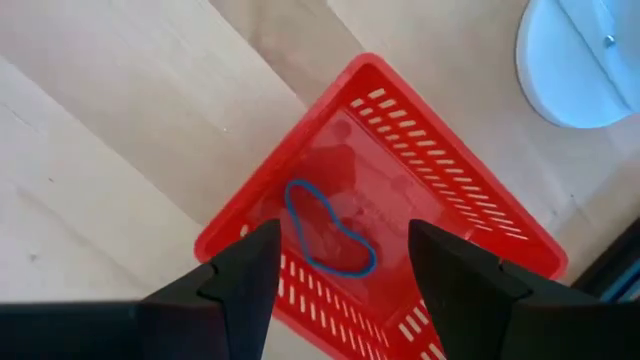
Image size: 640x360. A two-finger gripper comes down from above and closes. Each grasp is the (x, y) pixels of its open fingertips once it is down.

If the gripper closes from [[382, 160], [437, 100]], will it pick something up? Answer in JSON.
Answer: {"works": true}

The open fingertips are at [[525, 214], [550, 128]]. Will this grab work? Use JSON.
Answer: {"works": false, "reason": "finger_hits_object"}

